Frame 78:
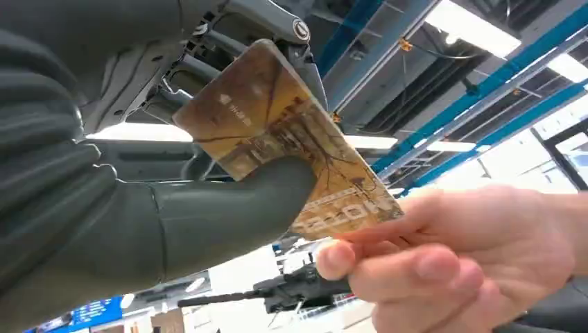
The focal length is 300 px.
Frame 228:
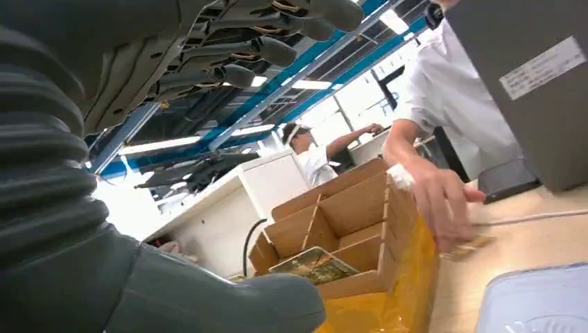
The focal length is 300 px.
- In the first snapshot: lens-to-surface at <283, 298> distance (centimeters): 44.3
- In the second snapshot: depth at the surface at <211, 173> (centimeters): 72.1
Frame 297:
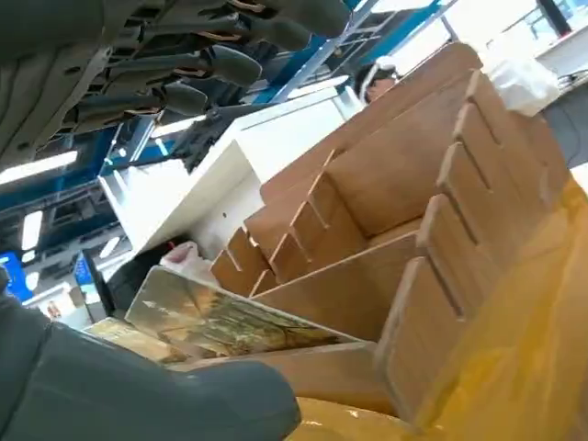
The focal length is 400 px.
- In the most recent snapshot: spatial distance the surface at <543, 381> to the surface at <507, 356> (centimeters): 1.9
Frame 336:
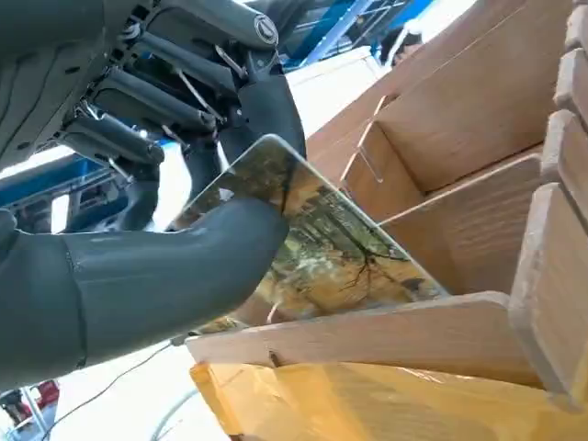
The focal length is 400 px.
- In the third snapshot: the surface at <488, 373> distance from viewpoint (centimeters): 10.7
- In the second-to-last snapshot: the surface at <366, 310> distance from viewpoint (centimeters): 13.9
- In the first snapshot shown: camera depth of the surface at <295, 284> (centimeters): 42.2
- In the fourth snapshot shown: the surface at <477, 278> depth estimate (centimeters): 11.4
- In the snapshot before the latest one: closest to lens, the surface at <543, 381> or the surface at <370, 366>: surface at <370, 366>
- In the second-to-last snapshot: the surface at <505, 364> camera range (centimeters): 11.3
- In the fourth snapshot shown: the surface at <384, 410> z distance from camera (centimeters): 11.4
